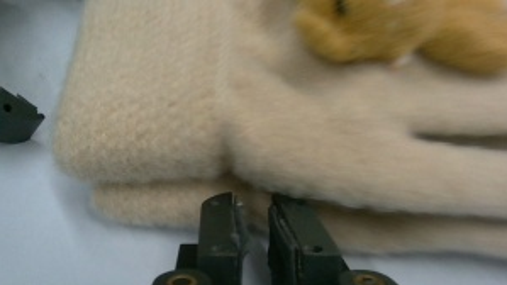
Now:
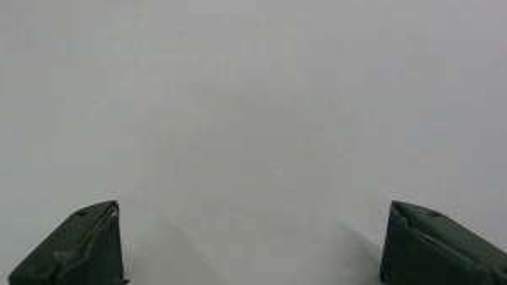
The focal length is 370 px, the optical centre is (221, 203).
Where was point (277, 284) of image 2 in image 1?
out of view
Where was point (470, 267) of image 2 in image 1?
on the gripper
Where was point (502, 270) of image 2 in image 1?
on the gripper
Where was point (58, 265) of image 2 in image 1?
on the gripper
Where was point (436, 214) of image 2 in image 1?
on the gripper
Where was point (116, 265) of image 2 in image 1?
on the gripper
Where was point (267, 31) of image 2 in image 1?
out of view
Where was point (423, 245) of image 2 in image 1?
on the gripper
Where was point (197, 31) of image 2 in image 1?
out of view
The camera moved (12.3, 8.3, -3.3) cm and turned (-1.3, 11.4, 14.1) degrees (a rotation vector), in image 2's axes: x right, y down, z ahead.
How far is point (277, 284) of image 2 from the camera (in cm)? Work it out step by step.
Same point in image 1: out of view, so can't triangulate
Depth ~ 10.5 cm
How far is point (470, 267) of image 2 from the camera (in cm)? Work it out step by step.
Same point in image 1: it moves with the camera, so can't triangulate
Depth ~ 6.2 cm
